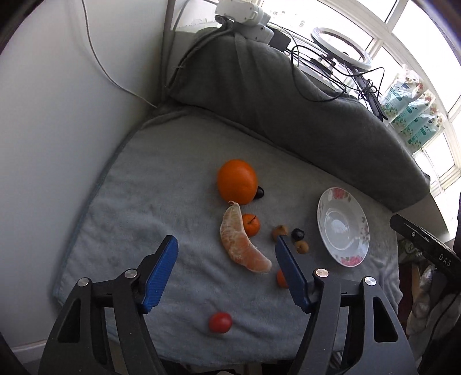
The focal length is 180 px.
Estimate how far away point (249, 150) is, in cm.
36.3
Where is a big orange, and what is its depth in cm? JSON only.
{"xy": [237, 181], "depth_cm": 26.0}
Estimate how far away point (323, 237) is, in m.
0.30
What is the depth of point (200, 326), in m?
0.19
